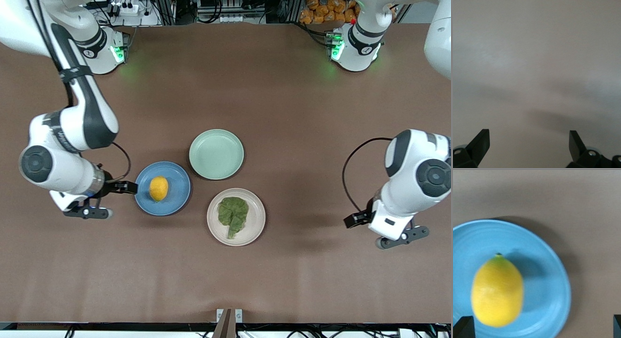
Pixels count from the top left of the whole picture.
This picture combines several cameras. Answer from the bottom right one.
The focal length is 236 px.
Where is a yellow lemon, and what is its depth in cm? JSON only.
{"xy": [497, 290], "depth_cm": 26.9}
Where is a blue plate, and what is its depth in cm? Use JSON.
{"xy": [547, 298], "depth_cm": 32.2}
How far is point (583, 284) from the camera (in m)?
0.323
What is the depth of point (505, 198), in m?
0.304
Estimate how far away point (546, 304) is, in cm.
32.4
